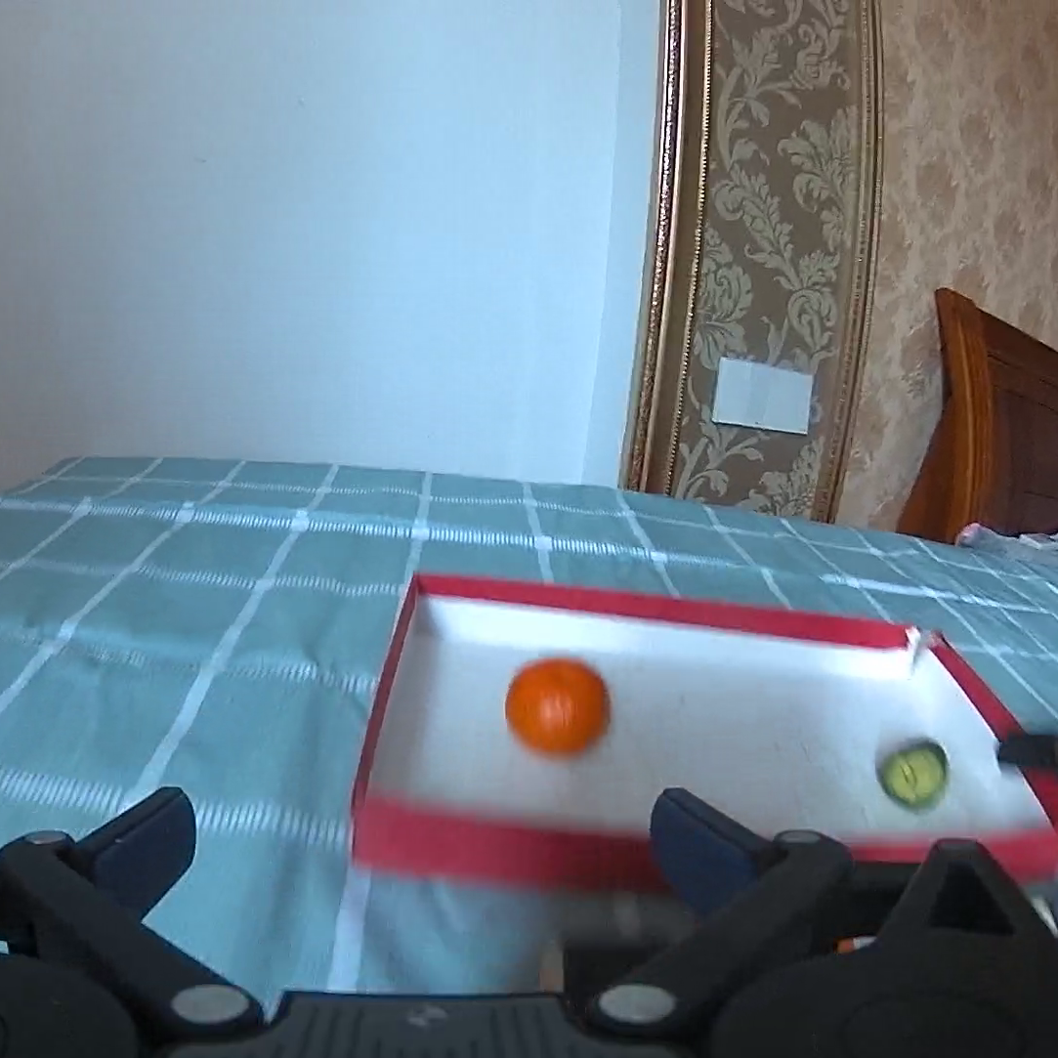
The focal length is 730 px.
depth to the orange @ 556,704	28.2 cm
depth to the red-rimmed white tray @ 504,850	22.1 cm
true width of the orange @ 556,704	4.3 cm
